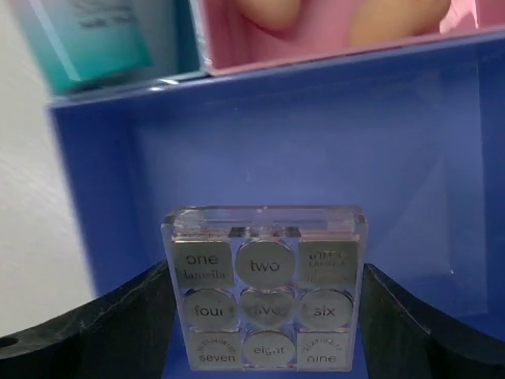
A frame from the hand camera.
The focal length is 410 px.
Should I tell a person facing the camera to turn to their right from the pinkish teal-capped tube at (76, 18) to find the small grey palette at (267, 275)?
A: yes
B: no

B

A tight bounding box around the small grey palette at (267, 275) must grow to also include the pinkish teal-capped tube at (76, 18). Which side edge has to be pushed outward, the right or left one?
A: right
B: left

B

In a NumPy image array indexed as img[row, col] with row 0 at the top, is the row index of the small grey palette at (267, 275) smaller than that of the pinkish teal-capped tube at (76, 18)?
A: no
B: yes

A

